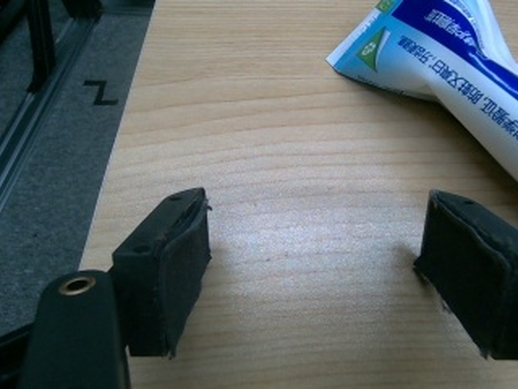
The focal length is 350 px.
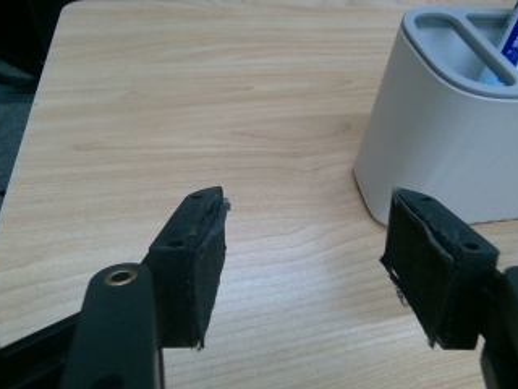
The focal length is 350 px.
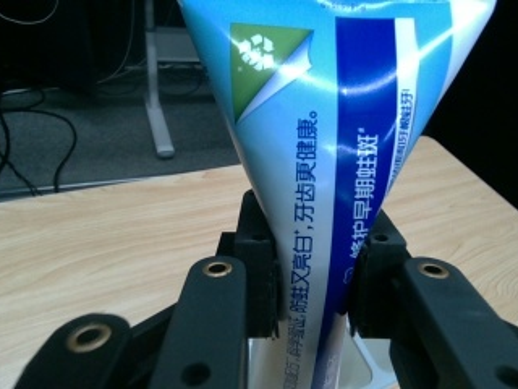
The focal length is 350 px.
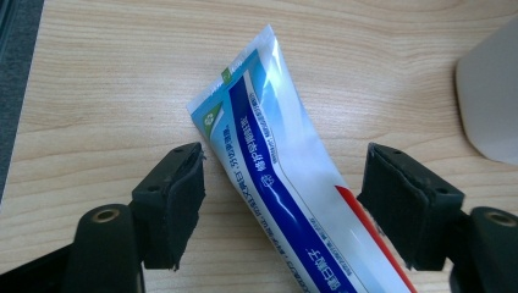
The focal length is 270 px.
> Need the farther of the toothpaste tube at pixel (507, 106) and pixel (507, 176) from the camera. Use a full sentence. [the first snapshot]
Out of the toothpaste tube at pixel (507, 106) and pixel (507, 176), the one further from the camera is pixel (507, 176).
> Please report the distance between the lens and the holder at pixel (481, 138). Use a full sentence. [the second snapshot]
The range from the camera to the holder at pixel (481, 138) is 159 mm.
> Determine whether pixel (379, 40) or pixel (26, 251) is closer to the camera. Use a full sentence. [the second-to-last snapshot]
Checking pixel (379, 40) against pixel (26, 251), the one with less depth is pixel (379, 40).
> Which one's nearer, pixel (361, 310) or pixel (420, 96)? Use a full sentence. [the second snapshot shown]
From the camera's viewpoint, the closer of pixel (361, 310) and pixel (420, 96) is pixel (420, 96).
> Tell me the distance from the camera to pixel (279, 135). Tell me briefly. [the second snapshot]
The depth of pixel (279, 135) is 283 mm.
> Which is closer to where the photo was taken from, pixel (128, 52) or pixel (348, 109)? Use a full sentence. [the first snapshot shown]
When pixel (128, 52) and pixel (348, 109) are compared by distance to the camera, the closer is pixel (348, 109).
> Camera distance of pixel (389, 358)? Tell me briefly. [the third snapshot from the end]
Pixel (389, 358) sits 183 mm from the camera.
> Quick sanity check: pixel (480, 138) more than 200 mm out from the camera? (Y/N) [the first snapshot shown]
N
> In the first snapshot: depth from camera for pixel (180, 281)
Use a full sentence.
The distance between the camera and pixel (180, 281) comes out to 73 mm.
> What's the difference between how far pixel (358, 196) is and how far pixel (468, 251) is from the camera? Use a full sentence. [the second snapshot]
The camera's distance to pixel (358, 196) is greater than its distance to pixel (468, 251) by 181 mm.
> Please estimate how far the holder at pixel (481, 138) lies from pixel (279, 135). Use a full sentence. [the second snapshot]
The estimated distance from pixel (279, 135) to the holder at pixel (481, 138) is 153 mm.
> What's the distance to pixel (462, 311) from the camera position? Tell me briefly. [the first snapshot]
The z-distance from the camera to pixel (462, 311) is 74 mm.
